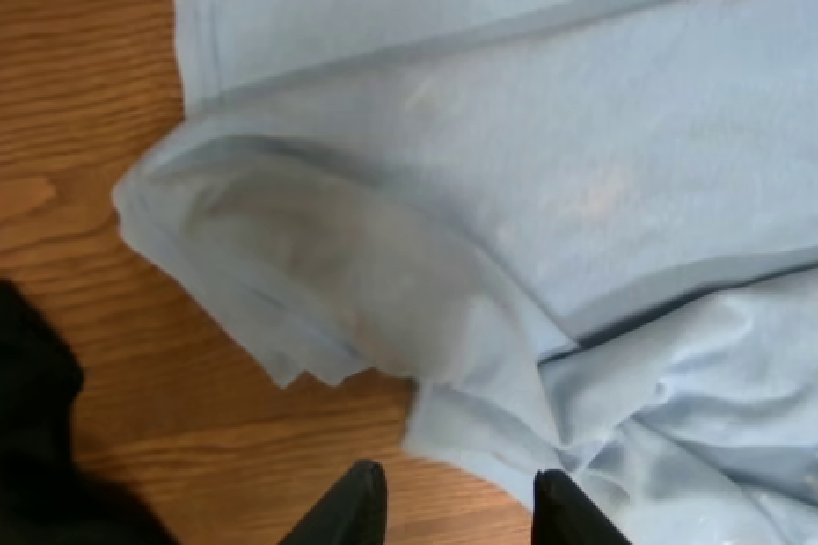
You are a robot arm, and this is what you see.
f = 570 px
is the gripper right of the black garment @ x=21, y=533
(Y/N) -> Y
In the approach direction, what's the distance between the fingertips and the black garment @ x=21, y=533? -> 9.4 centimeters ahead.
